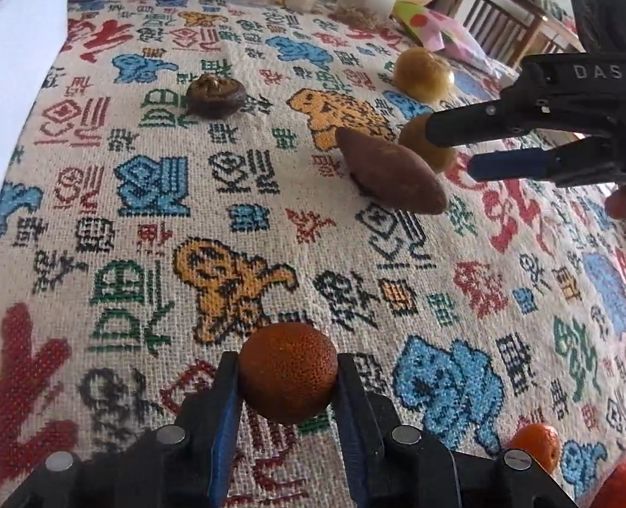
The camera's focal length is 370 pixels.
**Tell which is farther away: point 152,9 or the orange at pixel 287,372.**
Point 152,9

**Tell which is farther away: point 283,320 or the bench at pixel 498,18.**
The bench at pixel 498,18

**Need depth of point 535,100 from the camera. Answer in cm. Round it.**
14 cm

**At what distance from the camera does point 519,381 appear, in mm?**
198 mm

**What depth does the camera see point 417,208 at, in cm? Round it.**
23 cm

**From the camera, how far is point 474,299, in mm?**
224 mm

